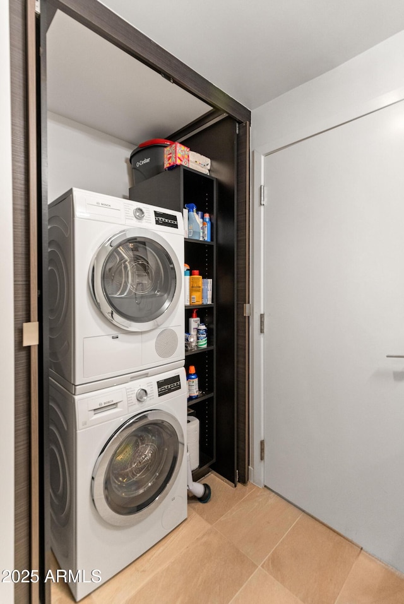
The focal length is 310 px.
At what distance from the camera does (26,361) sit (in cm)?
109

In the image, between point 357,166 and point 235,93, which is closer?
point 357,166

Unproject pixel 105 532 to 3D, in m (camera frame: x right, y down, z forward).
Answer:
(-0.42, 1.02, 1.35)

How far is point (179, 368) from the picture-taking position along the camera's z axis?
1.66 m

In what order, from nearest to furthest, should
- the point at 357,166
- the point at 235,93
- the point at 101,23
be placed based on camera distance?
the point at 101,23 → the point at 357,166 → the point at 235,93

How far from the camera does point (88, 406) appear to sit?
4.21ft

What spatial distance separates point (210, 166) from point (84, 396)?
161cm

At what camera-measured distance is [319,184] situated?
5.38 feet

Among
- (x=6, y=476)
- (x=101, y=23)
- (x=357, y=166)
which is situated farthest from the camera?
(x=357, y=166)

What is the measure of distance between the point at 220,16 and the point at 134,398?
1707mm

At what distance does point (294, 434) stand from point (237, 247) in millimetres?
1188

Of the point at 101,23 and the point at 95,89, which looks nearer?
the point at 101,23

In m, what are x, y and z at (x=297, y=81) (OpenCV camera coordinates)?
(0.52, -1.21, 1.67)

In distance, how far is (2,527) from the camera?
1029 mm

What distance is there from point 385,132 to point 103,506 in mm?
2091

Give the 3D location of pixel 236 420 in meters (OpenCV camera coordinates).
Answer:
(0.23, 0.78, 2.01)

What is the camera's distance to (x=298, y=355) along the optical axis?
5.76 feet

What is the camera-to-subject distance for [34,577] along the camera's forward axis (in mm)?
1101

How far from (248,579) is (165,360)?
105 centimetres

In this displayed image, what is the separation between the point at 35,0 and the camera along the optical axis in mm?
1080

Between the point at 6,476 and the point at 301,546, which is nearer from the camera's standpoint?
the point at 6,476

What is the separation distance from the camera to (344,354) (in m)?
1.58

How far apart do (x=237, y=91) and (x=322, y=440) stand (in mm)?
2039
